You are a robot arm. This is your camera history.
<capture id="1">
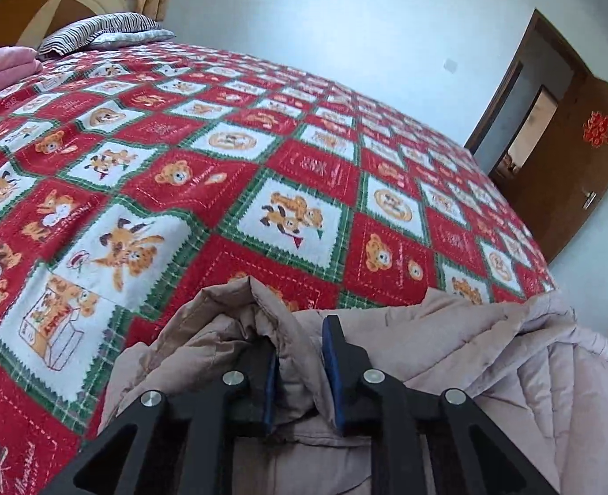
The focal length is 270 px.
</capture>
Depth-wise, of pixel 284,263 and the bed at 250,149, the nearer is pixel 284,263.
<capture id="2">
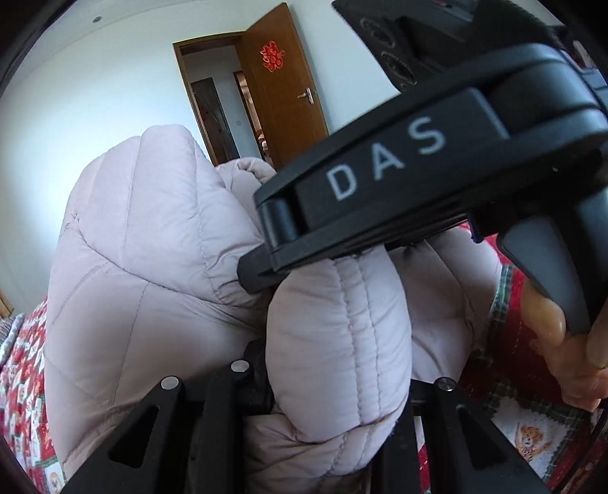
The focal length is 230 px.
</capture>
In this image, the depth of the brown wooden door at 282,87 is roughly 177.5 cm.
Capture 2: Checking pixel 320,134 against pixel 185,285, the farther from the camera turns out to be pixel 320,134.
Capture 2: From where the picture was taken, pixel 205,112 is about 294.8 cm away.
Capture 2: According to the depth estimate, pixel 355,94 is 147.7 cm from the camera.
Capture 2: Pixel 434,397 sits 6.2 cm from the camera.
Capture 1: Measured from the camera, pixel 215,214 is 18.6 cm away.
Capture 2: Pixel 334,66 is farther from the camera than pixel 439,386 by 133.1 cm.
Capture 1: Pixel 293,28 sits 141.0 cm from the camera.
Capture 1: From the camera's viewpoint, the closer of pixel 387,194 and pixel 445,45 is pixel 387,194.
